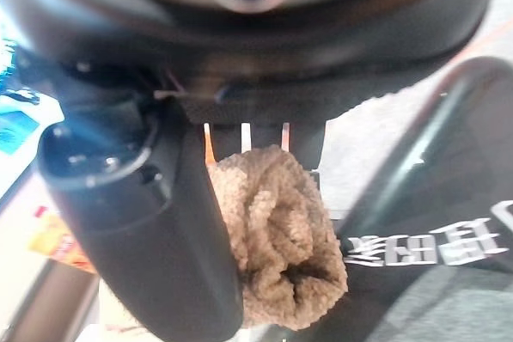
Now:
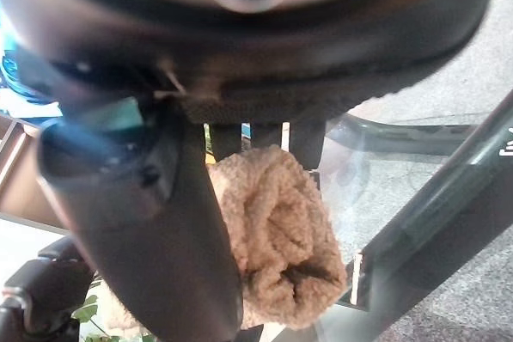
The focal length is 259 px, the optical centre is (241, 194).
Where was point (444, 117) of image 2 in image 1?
[334, 213]
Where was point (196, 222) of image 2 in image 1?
on the gripper
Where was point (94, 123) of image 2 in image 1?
moved
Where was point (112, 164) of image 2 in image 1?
moved
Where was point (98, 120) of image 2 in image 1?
moved
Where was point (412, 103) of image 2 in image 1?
hidden
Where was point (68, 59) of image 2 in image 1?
on the gripper
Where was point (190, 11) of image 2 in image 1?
on the gripper
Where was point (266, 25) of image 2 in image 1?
on the gripper
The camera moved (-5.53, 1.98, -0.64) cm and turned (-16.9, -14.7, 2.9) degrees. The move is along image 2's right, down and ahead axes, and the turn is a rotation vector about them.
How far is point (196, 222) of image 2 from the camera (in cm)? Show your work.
In image 1: it moves with the camera, so can't triangulate
Estimated depth ≈ 6.8 cm
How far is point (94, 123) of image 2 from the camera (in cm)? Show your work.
In image 1: it moved, so can't triangulate
Estimated depth ≈ 5.7 cm
